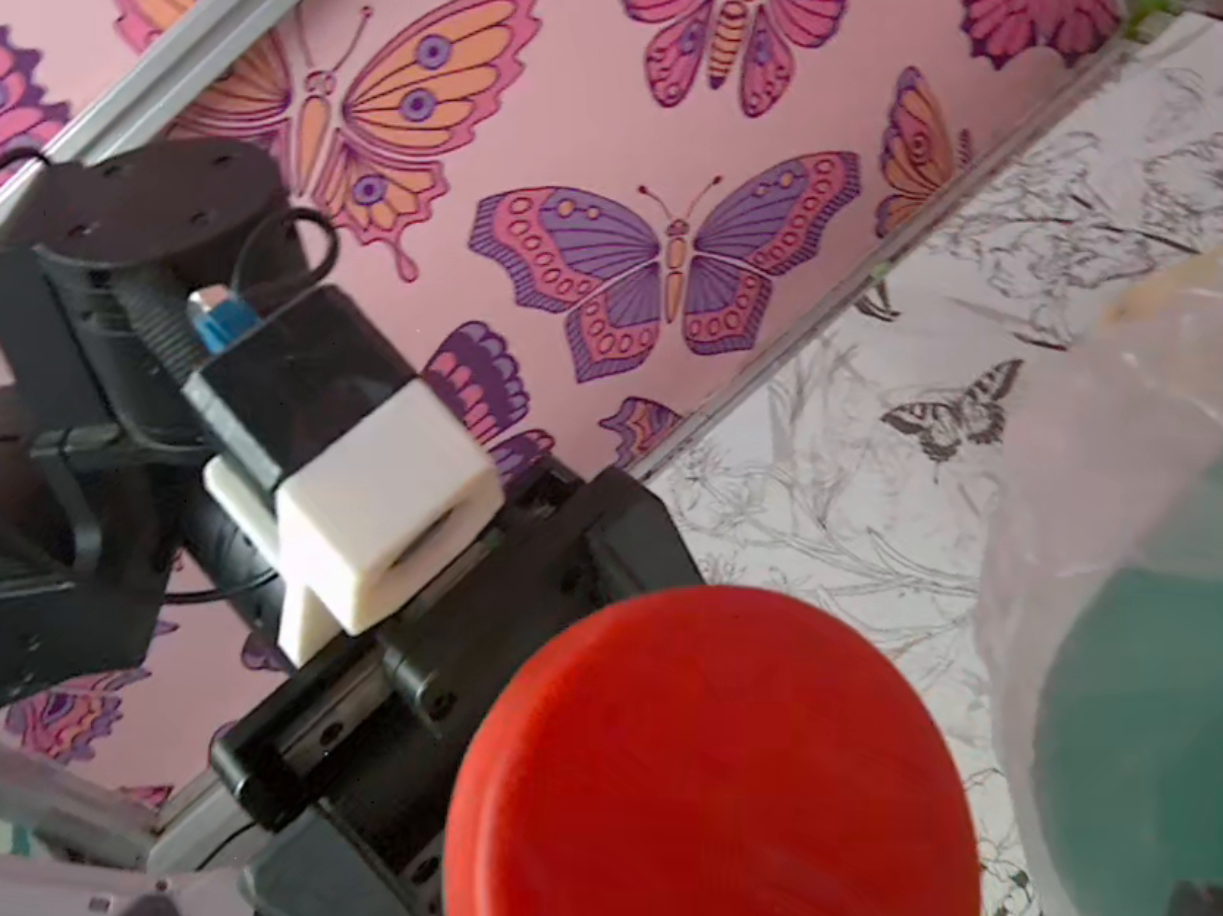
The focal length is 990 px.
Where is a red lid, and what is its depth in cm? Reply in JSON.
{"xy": [713, 858], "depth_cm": 11.0}
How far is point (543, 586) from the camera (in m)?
0.231
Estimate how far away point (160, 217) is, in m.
0.229
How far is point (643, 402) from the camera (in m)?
0.795
